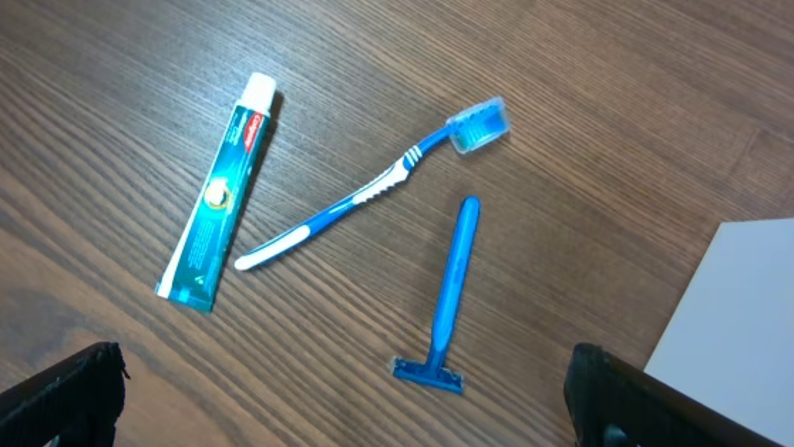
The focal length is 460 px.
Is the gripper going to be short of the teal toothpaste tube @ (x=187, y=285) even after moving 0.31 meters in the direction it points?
No.

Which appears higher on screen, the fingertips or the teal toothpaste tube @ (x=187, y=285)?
The teal toothpaste tube @ (x=187, y=285).

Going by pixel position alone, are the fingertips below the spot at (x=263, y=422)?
No.

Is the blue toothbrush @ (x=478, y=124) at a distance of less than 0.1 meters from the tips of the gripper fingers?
No.

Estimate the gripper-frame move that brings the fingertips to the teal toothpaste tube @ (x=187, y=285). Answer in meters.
0.095 meters left, 0.092 meters down, 0.153 meters forward.

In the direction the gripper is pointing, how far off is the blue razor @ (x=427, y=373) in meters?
0.123 meters.

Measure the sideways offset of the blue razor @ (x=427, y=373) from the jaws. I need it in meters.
0.046 meters right.

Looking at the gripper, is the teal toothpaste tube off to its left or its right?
Left.

